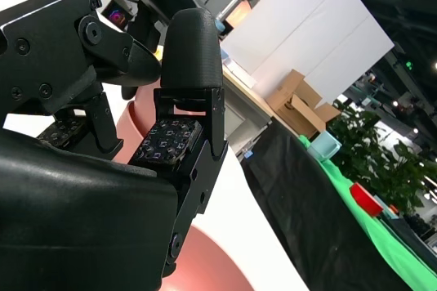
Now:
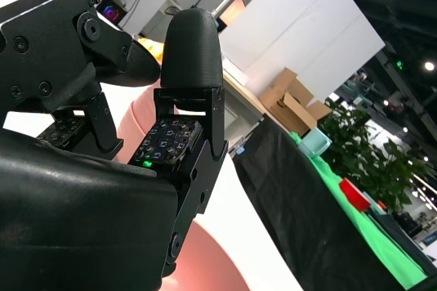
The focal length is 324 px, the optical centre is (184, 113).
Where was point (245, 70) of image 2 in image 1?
[252, 73]
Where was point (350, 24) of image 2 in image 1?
[357, 24]
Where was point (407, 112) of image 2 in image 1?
[417, 113]
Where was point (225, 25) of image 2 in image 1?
[231, 28]
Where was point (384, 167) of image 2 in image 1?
[394, 170]
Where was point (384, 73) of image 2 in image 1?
[393, 74]
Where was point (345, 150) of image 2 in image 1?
[355, 152]
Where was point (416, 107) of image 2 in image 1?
[427, 108]
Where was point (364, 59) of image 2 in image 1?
[373, 61]
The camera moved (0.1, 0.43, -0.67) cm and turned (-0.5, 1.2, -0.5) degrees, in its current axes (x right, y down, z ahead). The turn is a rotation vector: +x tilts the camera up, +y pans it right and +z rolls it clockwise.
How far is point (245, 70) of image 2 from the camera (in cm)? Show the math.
In image 1: (252, 73)
Lens distortion: small
Without the rotation = (252, 73) rotated by (0.5, -1.2, 0.5) degrees = (245, 71)
Shift in y = 71 - 70 = 1 px, too small to triangulate
Depth ≈ 216.7 cm
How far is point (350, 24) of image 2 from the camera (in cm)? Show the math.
In image 1: (357, 24)
Lens distortion: small
Without the rotation = (357, 24) rotated by (0.5, -1.2, 0.5) degrees = (350, 23)
Shift in y = 23 - 24 = -1 px, too small to triangulate
Depth ≈ 218.7 cm
